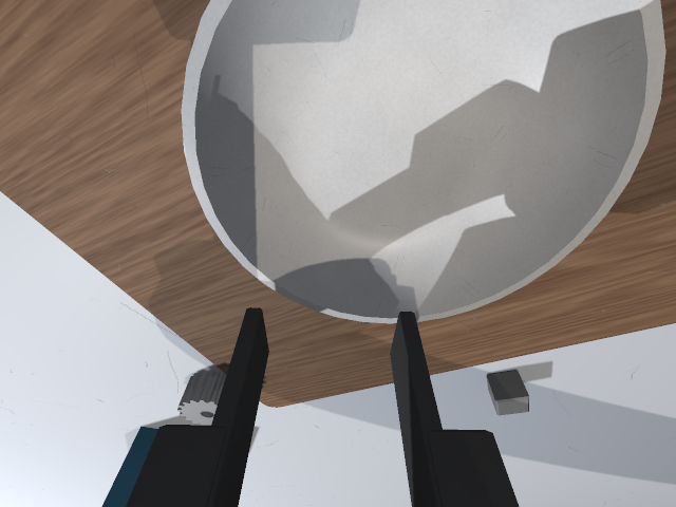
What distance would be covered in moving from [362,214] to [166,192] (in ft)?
0.23

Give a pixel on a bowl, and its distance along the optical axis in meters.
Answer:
(415, 142), 0.097 meters

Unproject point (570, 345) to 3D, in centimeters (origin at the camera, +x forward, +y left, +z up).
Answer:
(16.5, -11.9, -4.7)

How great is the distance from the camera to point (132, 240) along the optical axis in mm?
129

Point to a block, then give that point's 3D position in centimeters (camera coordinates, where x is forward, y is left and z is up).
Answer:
[508, 392], at (17.1, -9.1, -7.4)

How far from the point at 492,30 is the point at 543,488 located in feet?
1.26

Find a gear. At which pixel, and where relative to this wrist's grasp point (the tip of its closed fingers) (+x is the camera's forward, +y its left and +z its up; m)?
(202, 397), offset (0.063, 0.071, -0.052)

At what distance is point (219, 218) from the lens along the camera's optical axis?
9.2 cm

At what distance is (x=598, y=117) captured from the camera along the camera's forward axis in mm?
79

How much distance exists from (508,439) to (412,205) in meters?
0.22

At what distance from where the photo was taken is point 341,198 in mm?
109

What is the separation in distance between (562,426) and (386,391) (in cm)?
13.0

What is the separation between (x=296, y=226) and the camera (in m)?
0.11

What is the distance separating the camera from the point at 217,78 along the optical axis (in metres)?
0.07

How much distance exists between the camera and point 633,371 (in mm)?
177

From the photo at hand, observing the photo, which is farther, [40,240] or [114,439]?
[114,439]

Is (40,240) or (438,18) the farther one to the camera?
(40,240)

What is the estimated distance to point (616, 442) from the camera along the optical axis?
23.3 cm

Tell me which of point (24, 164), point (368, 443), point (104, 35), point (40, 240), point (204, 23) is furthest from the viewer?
point (368, 443)

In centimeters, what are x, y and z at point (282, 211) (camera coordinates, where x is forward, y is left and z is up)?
(10.7, 1.9, 1.4)
